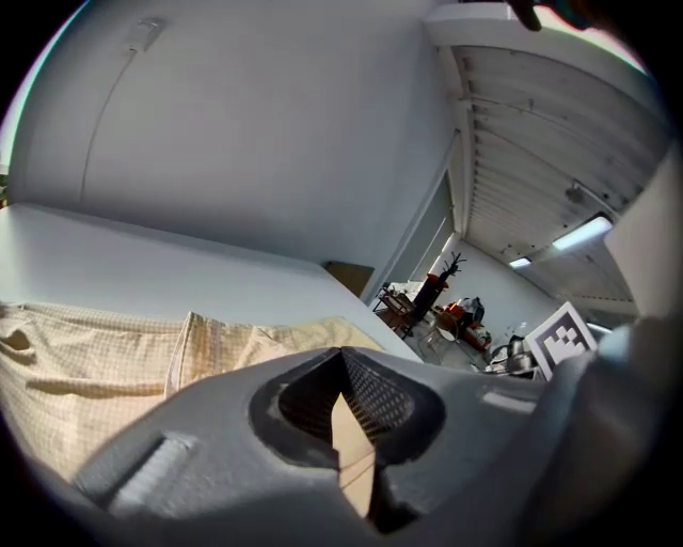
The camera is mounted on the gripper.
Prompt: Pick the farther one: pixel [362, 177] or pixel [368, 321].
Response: Pixel [362, 177].

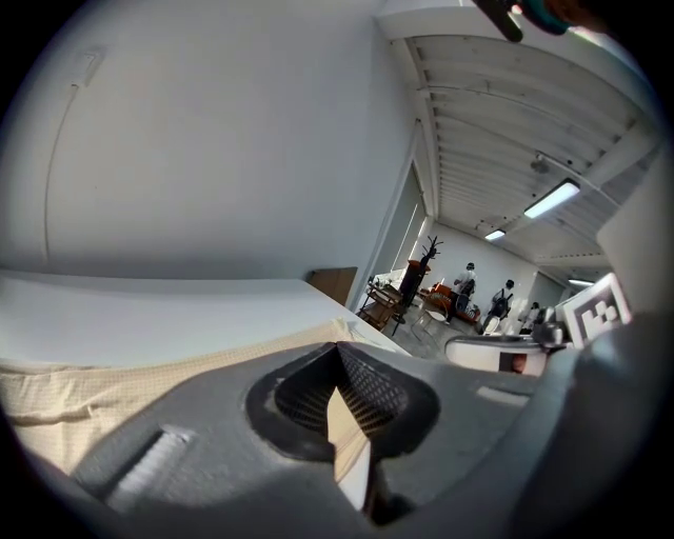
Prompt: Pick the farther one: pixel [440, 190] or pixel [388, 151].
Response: Pixel [440, 190].

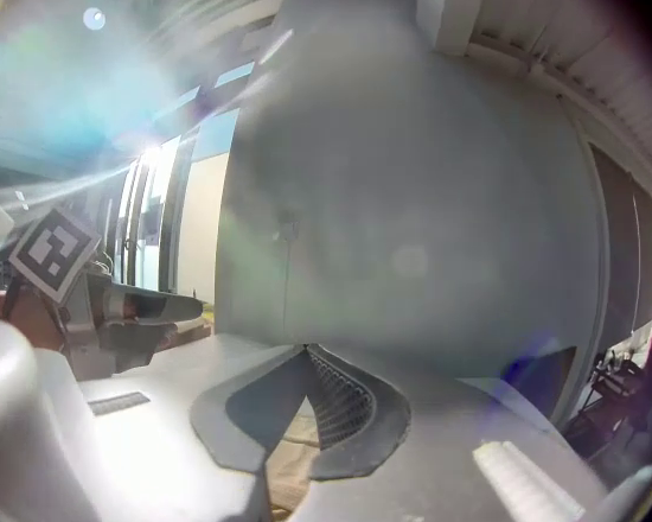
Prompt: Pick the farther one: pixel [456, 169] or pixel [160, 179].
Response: Pixel [160, 179].

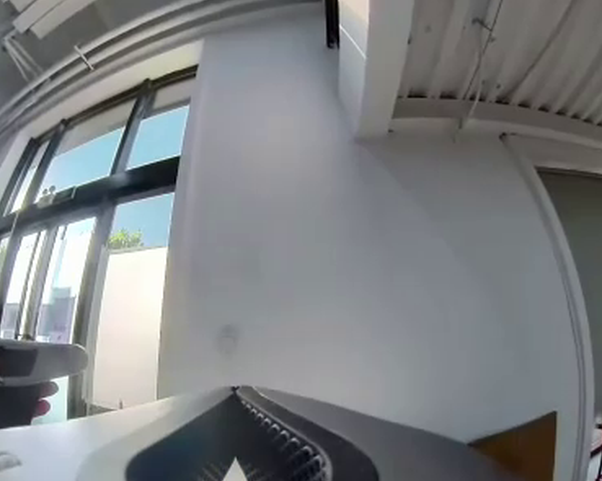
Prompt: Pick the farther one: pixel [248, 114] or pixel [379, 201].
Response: Pixel [248, 114].

